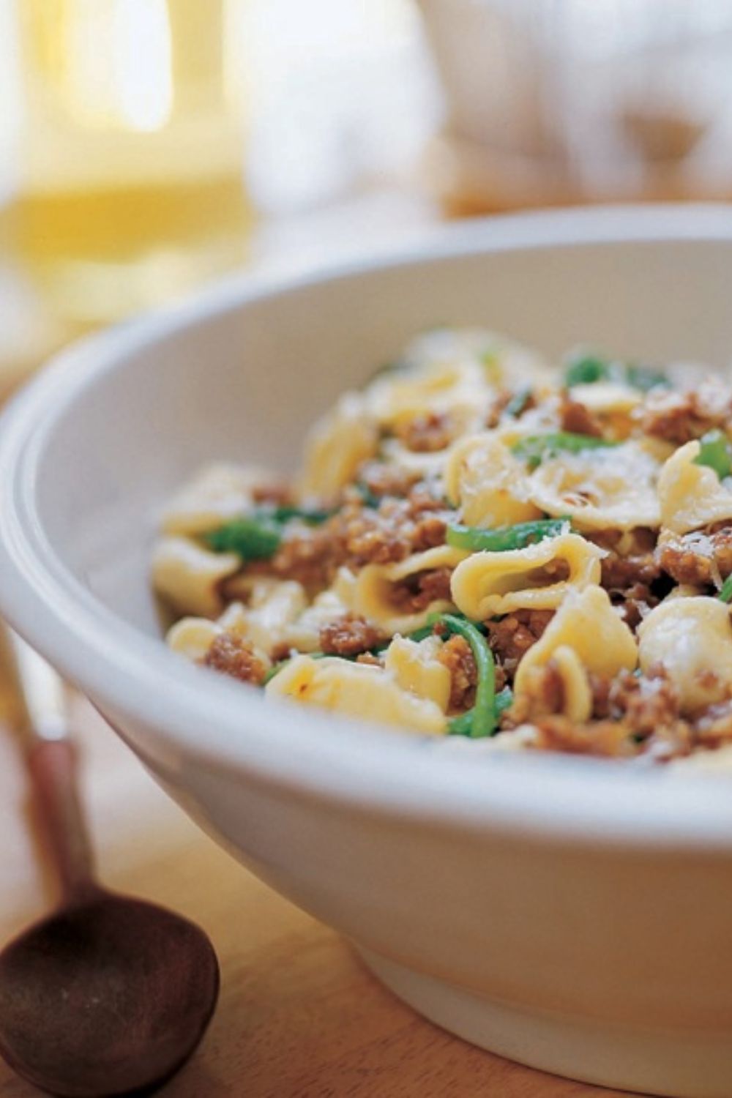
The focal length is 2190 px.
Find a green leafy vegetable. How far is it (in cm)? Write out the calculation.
Pixel: (260, 531)
Endpoints: (208, 547), (331, 511)
Span in pixels = √((331 − 208)² + (547 − 511)²) = 128 px
Physical span ≈ 2.6 cm
Distance from the camera = focal length × physical span / span in pixels = 2190 × 2.6 / 128 = 44.5 cm
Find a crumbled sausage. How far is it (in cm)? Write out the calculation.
Pixel: (460, 672)
Endpoints: (454, 637), (465, 708)
Span in pixels = √((465 − 454)² + (708 − 637)²) = 72 px
Physical span ≈ 1.2 cm
Distance from the camera = focal length × physical span / span in pixels = 2190 × 1.2 / 72 = 36.5 cm
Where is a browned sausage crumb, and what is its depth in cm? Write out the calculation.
Pixel: (584, 737)
Endpoints: (536, 730), (632, 744)
Span in pixels = √((632 − 536)² + (744 − 730)²) = 97 px
Physical span ≈ 1.5 cm
Distance from the camera = focal length × physical span / span in pixels = 2190 × 1.5 / 97 = 33.9 cm
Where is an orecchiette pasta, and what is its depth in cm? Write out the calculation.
Pixel: (356, 693)
Endpoints: (279, 673), (443, 717)
Span in pixels = √((443 − 279)² + (717 − 673)²) = 170 px
Physical span ≈ 2.8 cm
Distance from the camera = focal length × physical span / span in pixels = 2190 × 2.8 / 170 = 36.1 cm
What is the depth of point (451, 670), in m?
0.38
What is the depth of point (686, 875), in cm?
29.1
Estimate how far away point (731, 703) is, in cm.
35.3
